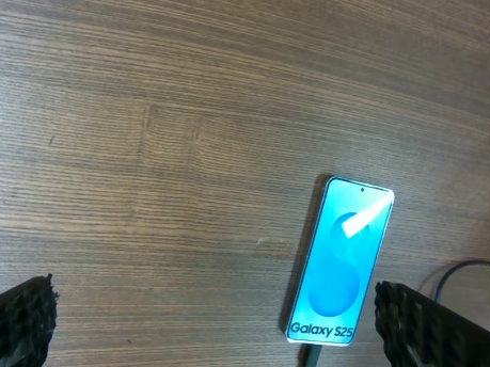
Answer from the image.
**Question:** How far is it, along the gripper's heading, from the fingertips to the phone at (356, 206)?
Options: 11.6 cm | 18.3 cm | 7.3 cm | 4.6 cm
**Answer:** 18.3 cm

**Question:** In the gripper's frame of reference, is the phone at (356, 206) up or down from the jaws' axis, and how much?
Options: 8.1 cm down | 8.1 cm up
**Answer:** 8.1 cm down

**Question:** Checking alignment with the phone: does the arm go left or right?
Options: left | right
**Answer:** right

